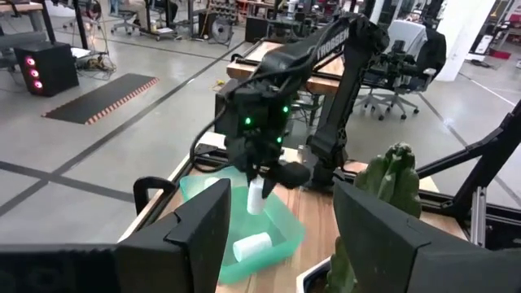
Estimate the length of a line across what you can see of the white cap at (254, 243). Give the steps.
Actual span ≈ 7.7 cm
Edge pixels: (234, 253), (269, 237)
Span in pixels = sqrt((269 - 234)^2 + (253 - 237)^2) = 38 px
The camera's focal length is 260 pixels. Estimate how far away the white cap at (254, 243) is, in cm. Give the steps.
Depth = focal length * actual span / span in pixels = 260 * 7.7 / 38 = 52.7 cm
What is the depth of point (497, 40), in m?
5.51
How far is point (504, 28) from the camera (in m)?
5.39
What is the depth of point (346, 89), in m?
0.61
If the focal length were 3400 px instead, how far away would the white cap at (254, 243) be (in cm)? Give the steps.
Depth = focal length * actual span / span in pixels = 3400 * 7.7 / 38 = 688.9 cm
